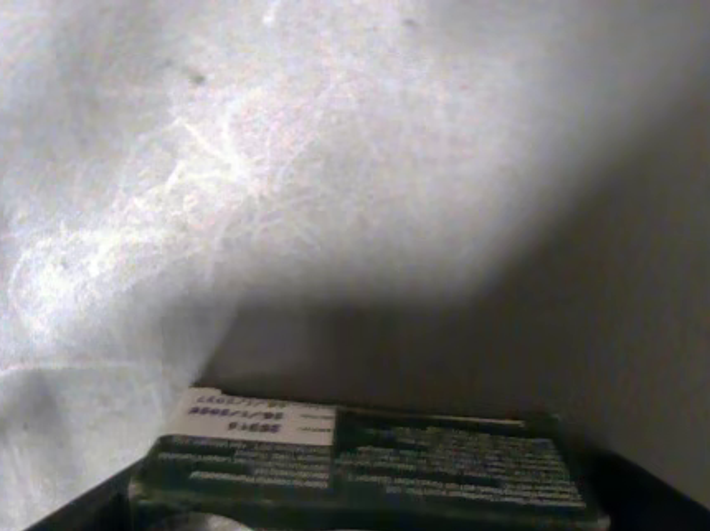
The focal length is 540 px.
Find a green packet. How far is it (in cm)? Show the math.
Pixel: (298, 497)
Edges: (129, 490), (588, 490)
Size in pixels = 588 - 129 = 459 px
True size: about 6.0 cm
Distance = focal length * true size / size in pixels = 540 * 6.0 / 459 = 7.1 cm
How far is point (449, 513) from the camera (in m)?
0.066
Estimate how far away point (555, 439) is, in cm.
8.3
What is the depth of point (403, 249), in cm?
8.0
